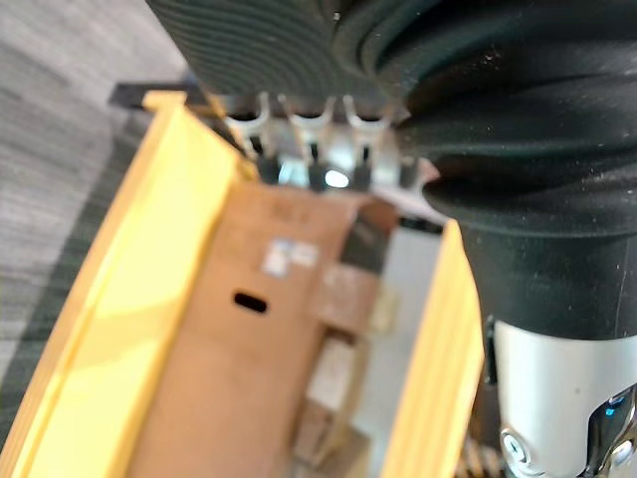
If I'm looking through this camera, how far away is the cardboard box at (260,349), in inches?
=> About 18.9 inches
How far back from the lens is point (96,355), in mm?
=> About 448 millimetres
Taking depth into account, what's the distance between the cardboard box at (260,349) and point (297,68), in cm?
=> About 47.1 centimetres
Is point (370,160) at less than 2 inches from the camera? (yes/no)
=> No
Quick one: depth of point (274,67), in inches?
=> About 2.6 inches
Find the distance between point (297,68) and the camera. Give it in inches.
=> About 2.5 inches
